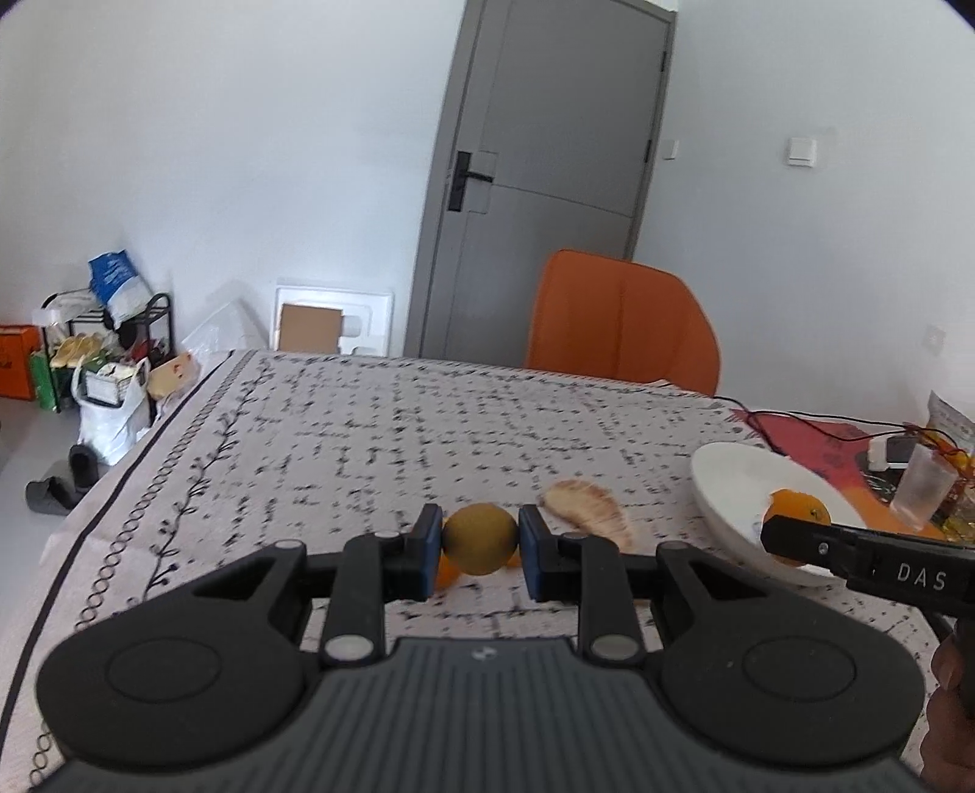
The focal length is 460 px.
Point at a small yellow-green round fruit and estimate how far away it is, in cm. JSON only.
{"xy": [480, 540], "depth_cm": 13.1}
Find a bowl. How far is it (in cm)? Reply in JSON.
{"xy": [725, 482], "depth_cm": 39.3}
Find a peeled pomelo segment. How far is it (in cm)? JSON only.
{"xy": [588, 512], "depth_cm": 33.2}
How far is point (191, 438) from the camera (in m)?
0.327
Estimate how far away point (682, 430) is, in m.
0.516
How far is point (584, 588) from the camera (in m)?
0.079
